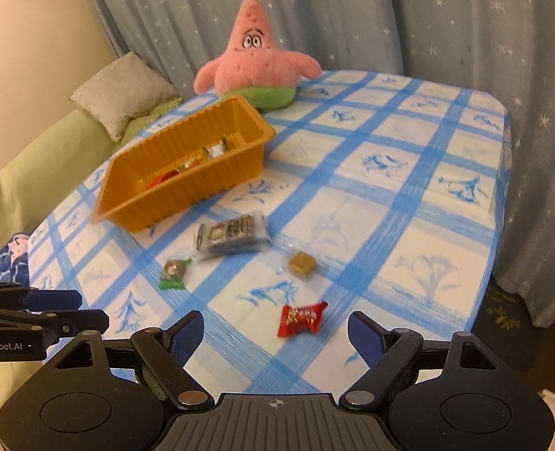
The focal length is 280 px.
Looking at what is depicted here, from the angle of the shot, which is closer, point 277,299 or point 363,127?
point 277,299

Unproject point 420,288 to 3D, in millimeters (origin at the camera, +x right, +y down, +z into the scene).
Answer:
(124, 52, 219)

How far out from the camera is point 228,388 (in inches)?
7.87

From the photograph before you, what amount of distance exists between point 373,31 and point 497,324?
3.334ft

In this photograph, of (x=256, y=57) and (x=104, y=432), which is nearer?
(x=104, y=432)

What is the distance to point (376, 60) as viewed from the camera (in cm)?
58.4

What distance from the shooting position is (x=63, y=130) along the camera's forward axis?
1.09 meters

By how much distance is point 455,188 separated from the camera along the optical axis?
28.2 centimetres

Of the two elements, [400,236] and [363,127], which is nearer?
[400,236]

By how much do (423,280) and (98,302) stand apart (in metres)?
0.37

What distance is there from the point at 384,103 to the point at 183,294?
1.544ft

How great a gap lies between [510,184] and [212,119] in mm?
796

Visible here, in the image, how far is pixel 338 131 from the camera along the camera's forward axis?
43.0cm

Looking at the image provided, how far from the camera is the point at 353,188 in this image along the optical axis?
328mm

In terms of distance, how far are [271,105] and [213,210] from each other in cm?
28.2

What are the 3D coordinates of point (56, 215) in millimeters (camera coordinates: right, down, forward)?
(-538, -37, 541)

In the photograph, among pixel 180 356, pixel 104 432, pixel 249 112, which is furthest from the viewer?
pixel 249 112

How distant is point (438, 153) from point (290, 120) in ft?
0.88

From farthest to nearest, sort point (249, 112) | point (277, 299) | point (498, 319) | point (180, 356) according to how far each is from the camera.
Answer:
1. point (498, 319)
2. point (249, 112)
3. point (277, 299)
4. point (180, 356)

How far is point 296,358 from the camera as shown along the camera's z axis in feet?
0.68

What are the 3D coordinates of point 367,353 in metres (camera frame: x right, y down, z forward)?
(0.036, 0.050, 0.101)

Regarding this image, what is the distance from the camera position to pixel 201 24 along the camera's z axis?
87.3cm

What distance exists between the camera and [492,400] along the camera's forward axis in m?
0.04
